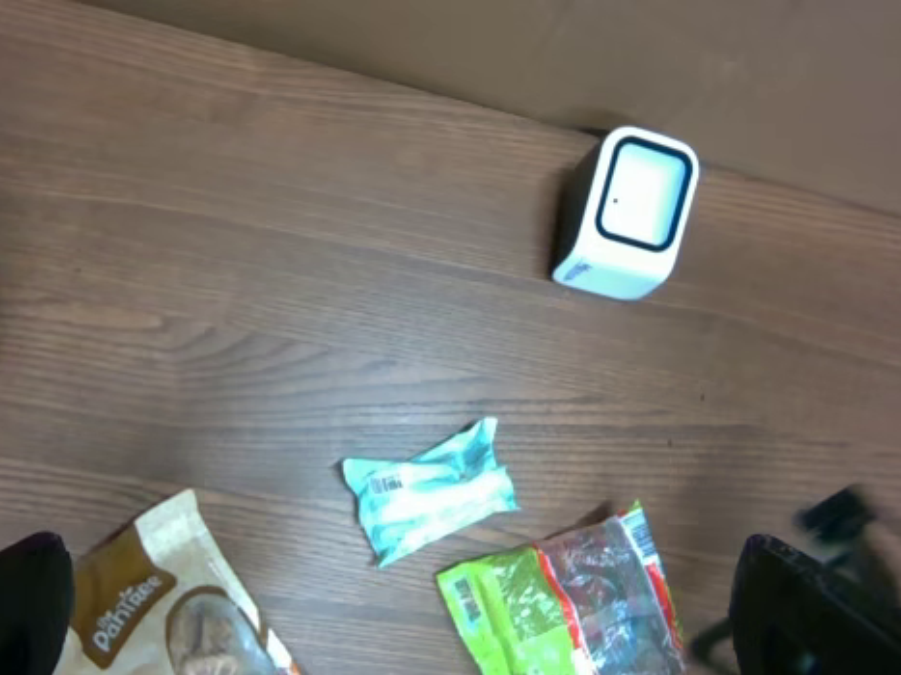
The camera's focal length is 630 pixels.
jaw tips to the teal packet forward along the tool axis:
12.6 inches
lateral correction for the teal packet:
Right
